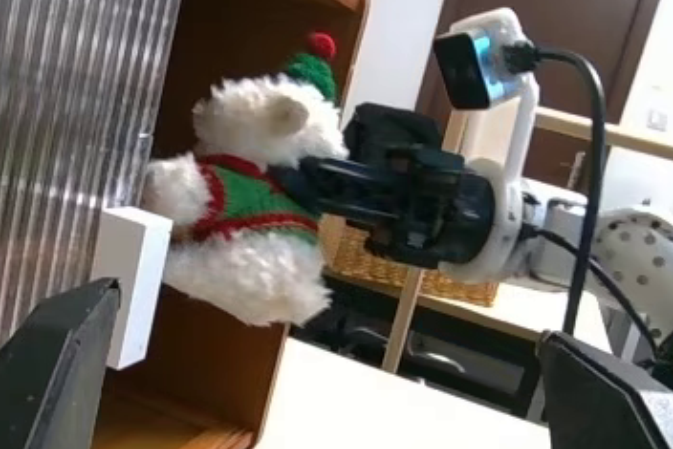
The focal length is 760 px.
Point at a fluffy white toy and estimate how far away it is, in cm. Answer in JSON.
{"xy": [243, 249], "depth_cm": 33.7}
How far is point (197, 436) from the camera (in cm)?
48.5
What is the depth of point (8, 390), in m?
0.08
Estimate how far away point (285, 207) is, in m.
0.35
